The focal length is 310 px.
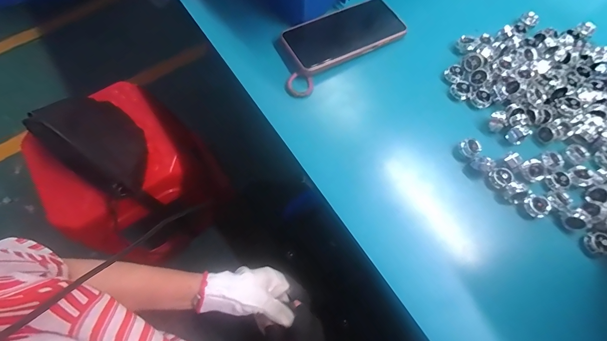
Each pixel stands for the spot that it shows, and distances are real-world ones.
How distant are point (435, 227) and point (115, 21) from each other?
1.78m

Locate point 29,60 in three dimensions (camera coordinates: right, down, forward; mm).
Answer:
(-1391, -560, 1574)

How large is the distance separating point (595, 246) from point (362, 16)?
405 millimetres

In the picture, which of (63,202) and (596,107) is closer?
(596,107)

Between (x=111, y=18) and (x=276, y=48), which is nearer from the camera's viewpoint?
(x=276, y=48)

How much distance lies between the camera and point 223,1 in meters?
0.56

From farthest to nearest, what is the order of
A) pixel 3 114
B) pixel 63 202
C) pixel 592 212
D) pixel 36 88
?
pixel 36 88 → pixel 3 114 → pixel 63 202 → pixel 592 212

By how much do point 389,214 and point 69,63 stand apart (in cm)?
181.2

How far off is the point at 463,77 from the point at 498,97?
5.0 centimetres

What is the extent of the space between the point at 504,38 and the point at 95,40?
6.172ft

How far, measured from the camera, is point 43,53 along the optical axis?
62.13 inches

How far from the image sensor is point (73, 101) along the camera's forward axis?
66.1cm

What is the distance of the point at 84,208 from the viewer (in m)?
0.63

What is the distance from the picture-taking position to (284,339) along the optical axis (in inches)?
17.38

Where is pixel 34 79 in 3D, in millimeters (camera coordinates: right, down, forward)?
(-1407, -478, 1622)

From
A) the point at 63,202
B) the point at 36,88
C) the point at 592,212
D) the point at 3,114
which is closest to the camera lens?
the point at 592,212

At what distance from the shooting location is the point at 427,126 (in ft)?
2.52

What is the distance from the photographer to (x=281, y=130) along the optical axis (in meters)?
0.84

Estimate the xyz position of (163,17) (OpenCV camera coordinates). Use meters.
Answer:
(-0.756, -0.829, 1.679)

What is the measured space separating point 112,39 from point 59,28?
0.738 feet

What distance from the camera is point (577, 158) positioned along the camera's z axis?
0.37 metres

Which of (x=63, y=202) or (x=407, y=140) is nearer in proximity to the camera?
(x=63, y=202)

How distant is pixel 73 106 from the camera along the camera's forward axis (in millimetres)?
646
